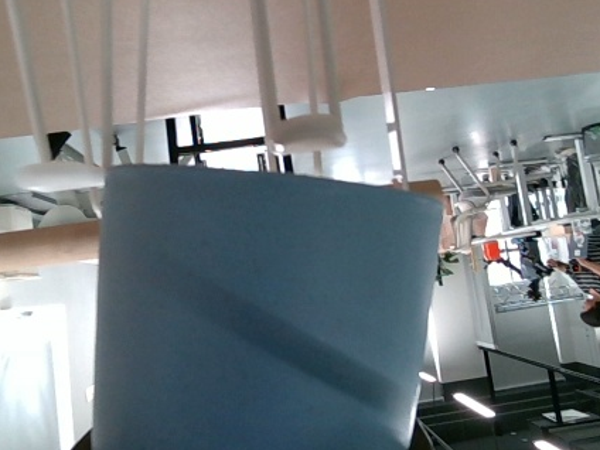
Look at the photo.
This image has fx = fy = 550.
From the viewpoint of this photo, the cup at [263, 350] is 9.4 centimeters away.
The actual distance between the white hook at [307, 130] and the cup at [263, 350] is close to 8.2 centimeters.
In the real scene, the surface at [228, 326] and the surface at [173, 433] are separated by 2.3 centimeters, point to point.
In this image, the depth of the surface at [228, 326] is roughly 9.3 centimeters.
